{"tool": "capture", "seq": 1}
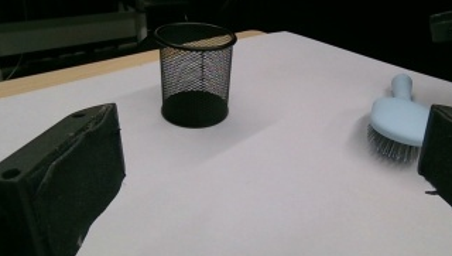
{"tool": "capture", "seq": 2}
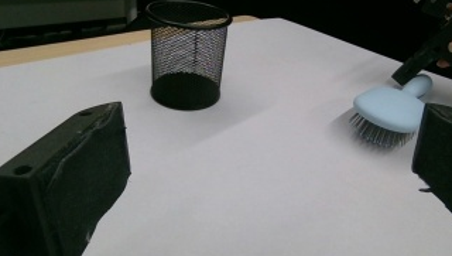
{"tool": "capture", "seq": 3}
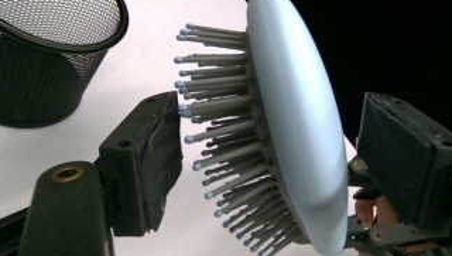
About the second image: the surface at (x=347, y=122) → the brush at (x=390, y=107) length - 5.9 centimetres.
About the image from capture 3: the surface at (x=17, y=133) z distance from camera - 23.0 centimetres.
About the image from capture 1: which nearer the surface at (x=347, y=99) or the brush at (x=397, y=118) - The brush at (x=397, y=118).
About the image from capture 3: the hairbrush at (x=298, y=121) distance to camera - 8.6 centimetres.
